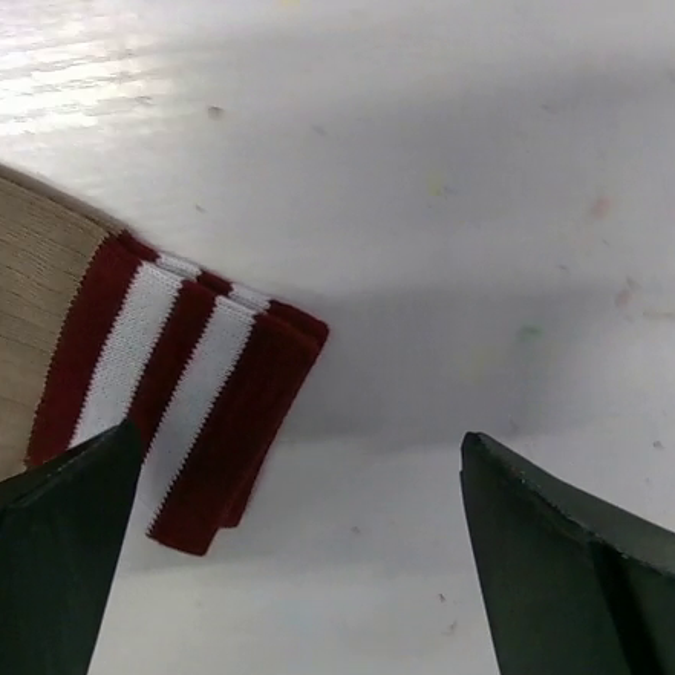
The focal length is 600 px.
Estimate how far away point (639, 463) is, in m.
0.20
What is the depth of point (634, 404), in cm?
18.7
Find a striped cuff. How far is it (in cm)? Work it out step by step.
Pixel: (169, 348)
Endpoints: (59, 344), (269, 445)
Apparent size = sqrt((269 - 59)**2 + (445 - 344)**2) = 233 px
Real size ~ 6.4 cm
Depth = focal length * real size / apparent size = 600 * 6.4 / 233 = 16.5 cm
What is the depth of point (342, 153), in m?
0.15
